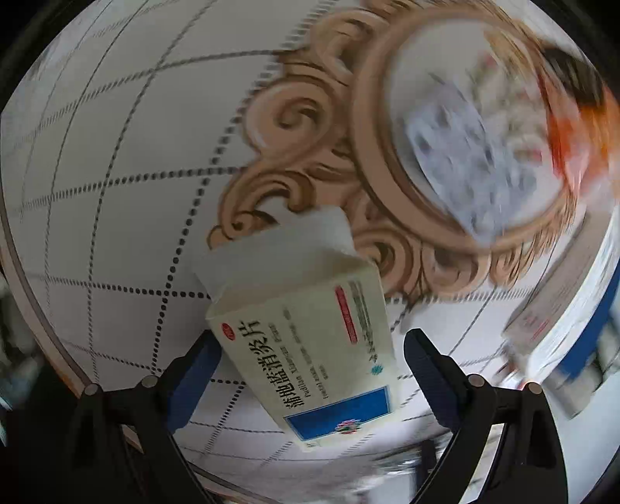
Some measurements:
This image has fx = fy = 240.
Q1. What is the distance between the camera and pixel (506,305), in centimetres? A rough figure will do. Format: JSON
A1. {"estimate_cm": 13}

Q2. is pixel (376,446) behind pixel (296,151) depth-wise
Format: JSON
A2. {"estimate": true}

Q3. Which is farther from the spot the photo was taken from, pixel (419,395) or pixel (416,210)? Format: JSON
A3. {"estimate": "pixel (419,395)"}

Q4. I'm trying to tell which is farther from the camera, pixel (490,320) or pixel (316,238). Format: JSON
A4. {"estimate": "pixel (490,320)"}

